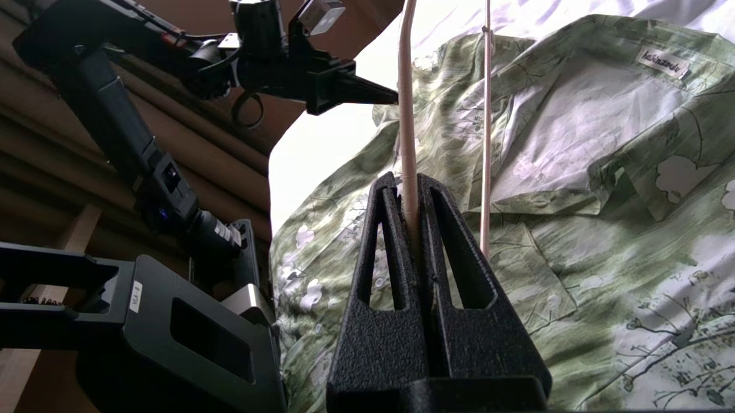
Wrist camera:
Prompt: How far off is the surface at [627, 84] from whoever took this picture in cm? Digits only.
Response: 37.6

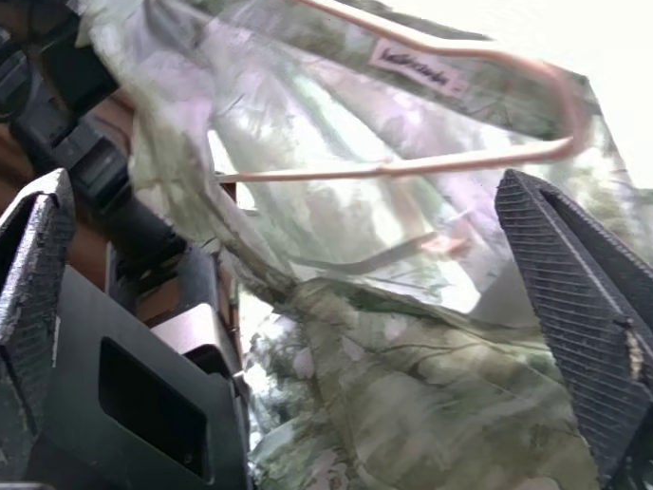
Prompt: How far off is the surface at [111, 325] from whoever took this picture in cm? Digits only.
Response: 43.6

